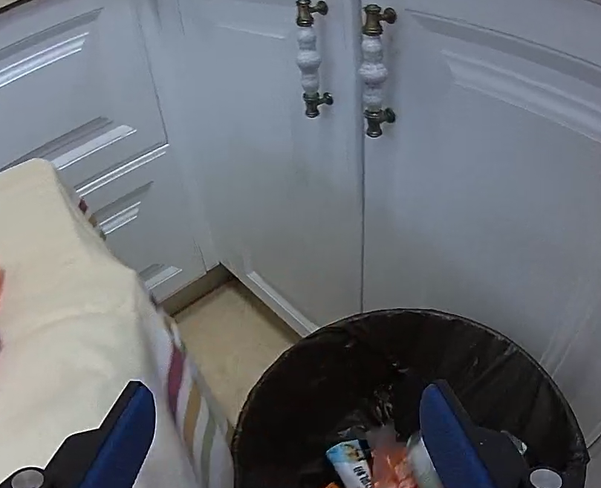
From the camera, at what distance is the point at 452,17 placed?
29.6cm

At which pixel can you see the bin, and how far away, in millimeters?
(548,411), 323 millimeters

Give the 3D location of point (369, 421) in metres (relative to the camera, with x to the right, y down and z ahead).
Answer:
(0.072, 0.182, 0.445)

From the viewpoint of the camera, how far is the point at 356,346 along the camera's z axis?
1.350 ft

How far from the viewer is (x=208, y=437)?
0.240m

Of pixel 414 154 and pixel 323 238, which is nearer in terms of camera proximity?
pixel 414 154

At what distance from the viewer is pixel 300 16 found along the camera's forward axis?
0.369 m

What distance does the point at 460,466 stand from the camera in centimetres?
8.7

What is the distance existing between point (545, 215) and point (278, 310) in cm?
58.4

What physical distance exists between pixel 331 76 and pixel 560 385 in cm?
37.3

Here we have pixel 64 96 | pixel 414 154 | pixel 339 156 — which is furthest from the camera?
pixel 64 96

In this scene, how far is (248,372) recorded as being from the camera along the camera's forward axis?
87.0cm

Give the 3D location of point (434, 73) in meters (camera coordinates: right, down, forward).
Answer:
(0.107, -0.137, 0.338)

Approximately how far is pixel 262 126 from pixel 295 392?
0.335 m

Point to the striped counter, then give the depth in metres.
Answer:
(28, 210), 0.274 metres

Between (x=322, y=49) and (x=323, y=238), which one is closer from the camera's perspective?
(x=322, y=49)

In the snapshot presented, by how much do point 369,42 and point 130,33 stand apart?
1.458 ft

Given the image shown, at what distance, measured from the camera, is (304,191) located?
573 mm

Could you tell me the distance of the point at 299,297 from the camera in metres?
0.762
